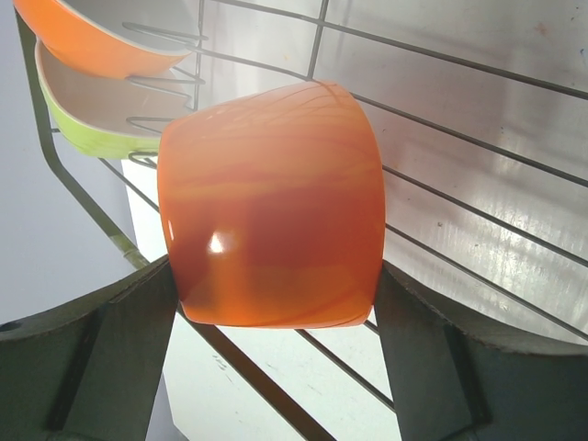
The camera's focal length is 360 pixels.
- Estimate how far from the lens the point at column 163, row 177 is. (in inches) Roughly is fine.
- It's 5in away.
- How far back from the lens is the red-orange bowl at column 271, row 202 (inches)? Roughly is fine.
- 5in from the camera.
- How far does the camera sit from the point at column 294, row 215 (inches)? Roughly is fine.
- Depth: 5in.
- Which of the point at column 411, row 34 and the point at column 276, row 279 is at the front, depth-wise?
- The point at column 276, row 279, it seems.
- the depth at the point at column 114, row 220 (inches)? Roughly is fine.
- 20in or so.
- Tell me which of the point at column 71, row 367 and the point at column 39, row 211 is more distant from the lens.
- That's the point at column 39, row 211.
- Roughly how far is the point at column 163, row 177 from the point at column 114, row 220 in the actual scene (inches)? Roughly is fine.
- Around 17in.
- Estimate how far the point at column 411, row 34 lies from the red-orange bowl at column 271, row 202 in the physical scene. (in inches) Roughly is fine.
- The distance is about 5in.
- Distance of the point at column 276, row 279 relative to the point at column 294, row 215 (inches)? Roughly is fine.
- Just about 1in.
